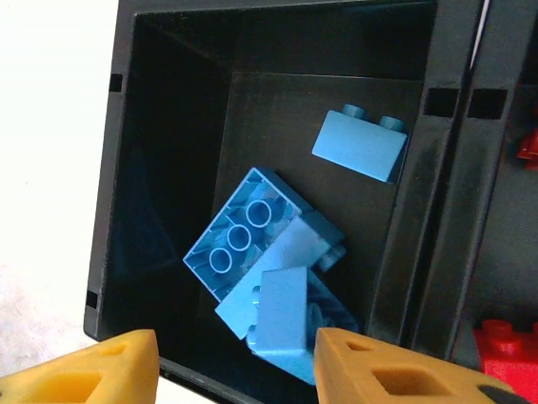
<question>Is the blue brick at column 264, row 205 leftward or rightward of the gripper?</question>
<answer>Right, I think.</answer>
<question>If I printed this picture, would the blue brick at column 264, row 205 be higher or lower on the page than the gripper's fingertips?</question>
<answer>The blue brick at column 264, row 205 is higher in the picture.</answer>
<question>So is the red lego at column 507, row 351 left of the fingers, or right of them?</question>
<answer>Should be right.</answer>
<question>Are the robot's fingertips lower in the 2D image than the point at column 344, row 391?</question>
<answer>No.</answer>
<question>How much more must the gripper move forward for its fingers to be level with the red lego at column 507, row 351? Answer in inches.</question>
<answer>Close to 1in.</answer>
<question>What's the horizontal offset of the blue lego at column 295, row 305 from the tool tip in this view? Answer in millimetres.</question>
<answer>About 22mm to the right, I think.</answer>
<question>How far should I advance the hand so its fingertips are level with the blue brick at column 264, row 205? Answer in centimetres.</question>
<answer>Approximately 9cm.</answer>
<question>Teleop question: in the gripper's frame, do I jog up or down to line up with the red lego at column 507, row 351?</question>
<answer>Move down.</answer>
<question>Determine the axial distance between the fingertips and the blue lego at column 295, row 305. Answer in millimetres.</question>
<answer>Approx. 37mm.</answer>
